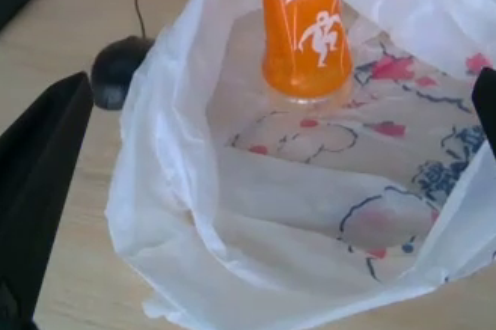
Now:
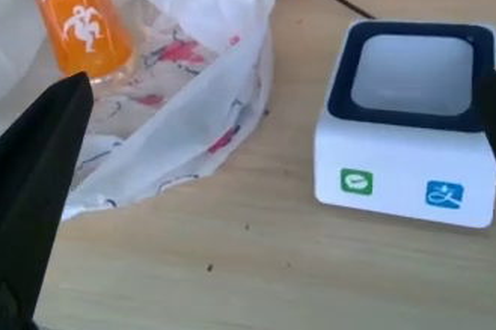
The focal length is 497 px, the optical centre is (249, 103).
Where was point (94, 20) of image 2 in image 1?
[334, 29]
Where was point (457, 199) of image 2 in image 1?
out of view
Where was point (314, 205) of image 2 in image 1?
out of view
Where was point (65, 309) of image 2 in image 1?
out of view
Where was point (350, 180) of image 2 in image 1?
out of view
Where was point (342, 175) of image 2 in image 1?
out of view
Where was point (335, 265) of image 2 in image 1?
out of view
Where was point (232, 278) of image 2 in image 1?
out of view
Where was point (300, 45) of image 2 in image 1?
out of view
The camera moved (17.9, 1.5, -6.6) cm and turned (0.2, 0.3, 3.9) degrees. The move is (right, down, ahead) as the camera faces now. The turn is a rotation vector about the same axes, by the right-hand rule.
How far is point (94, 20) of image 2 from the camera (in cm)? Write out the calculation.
In image 1: (334, 29)
Lens distortion: small
With the camera's turn undone = (334, 29) rotated by (-0.2, -0.3, -3.9) degrees = (326, 25)
Disparity in x = 326 - 94 = 232 px
Pixels from centre = 326 - 249 = 77 px
Depth = (focal length * move right - pixels from centre * move ahead) / disparity = (497 * 17.9 - 77 * (-6.6)) / 232 = (8896.3 - (-508.2)) / 232 = 9404.5 / 232 = 40.5 cm
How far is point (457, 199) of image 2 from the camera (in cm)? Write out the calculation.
In image 1: out of view, so can't triangulate
Depth ≈ 26.2 cm
